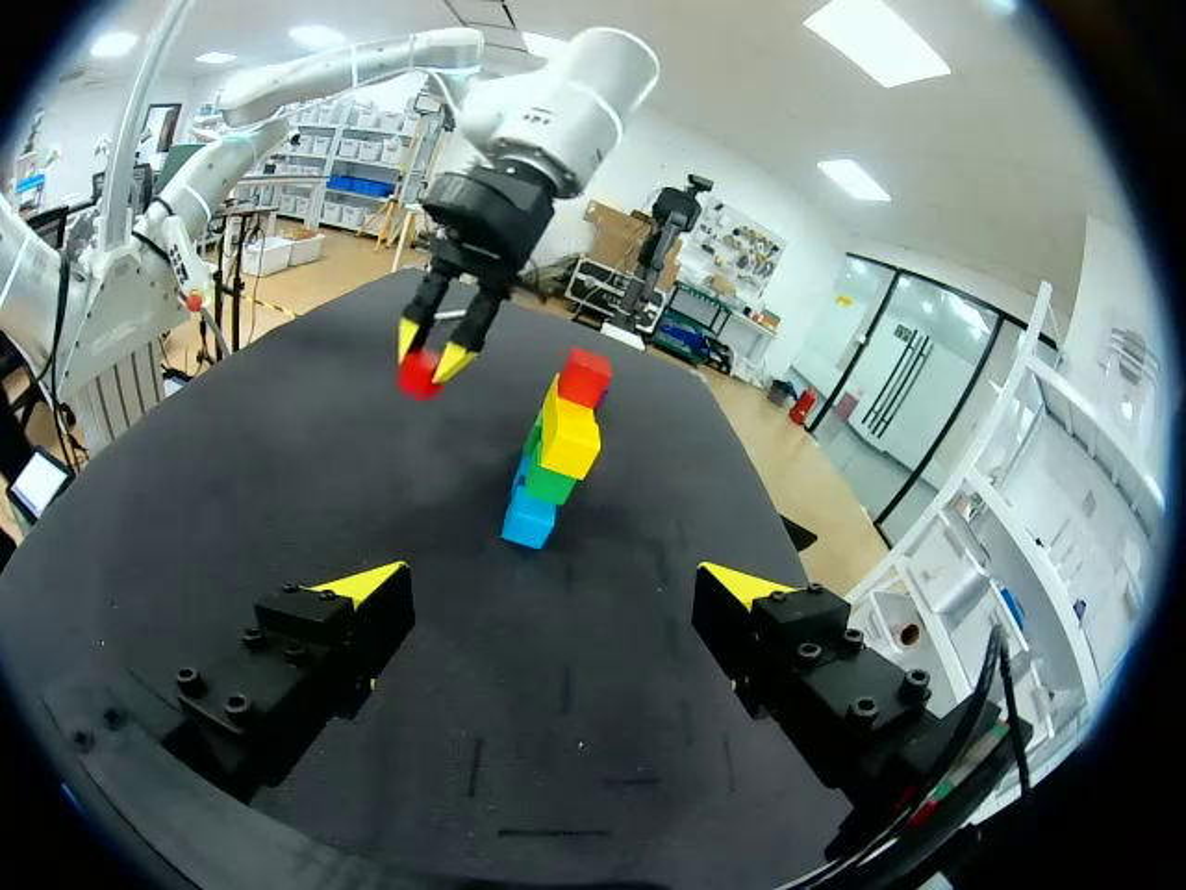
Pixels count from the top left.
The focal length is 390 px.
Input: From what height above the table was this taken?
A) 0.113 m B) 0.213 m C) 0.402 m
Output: B)
